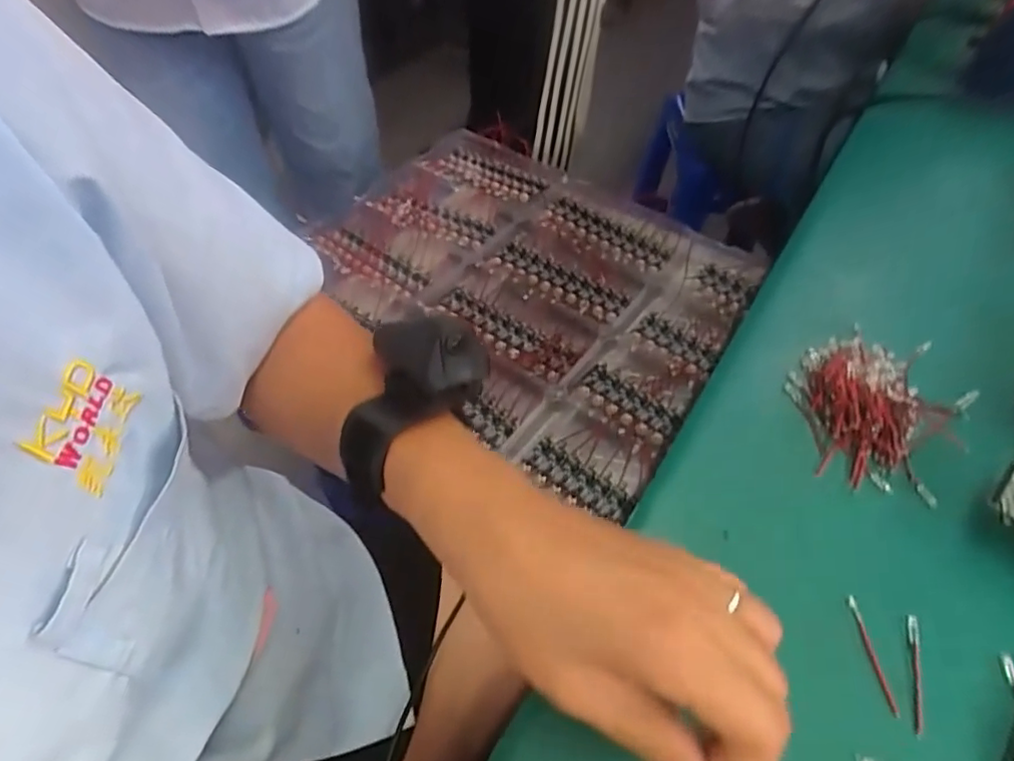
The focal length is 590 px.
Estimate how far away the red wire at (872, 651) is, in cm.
26.0
